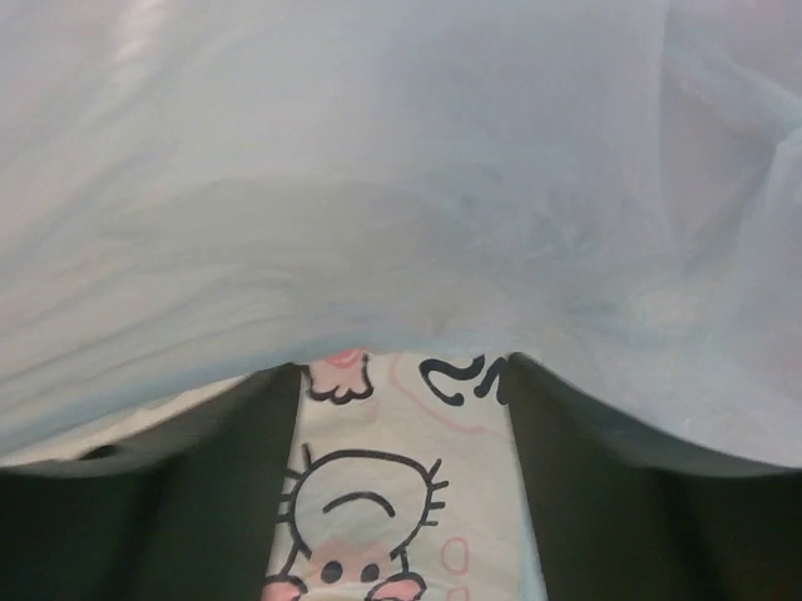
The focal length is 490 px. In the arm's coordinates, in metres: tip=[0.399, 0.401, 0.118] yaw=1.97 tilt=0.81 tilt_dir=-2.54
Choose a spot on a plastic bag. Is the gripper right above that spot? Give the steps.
Plastic bag: at (619, 193)
Going straight down, the gripper lands at: (444, 319)
Error right in the picture: about 0.077 m
Error up in the picture: about 0.057 m
Picture right, in the arm's axes = (cos(yaw), sin(yaw)) = (cos(1.97), sin(1.97)) = (-0.389, 0.921)
Picture up, in the arm's axes = (-sin(yaw), cos(yaw)) = (-0.921, -0.389)
Move = error right * picture right + error up * picture up = 0.077 * (-0.389, 0.921) + 0.057 * (-0.921, -0.389) = (-0.082, 0.049) m
Target = tip + move = (0.399, 0.401) + (-0.082, 0.049) = (0.317, 0.450) m
Length of the move = sqrt((-0.082)^2 + 0.049^2) = 0.096 m
Lined up (within 0.02 m)? 0.096 >= 0.02, so no
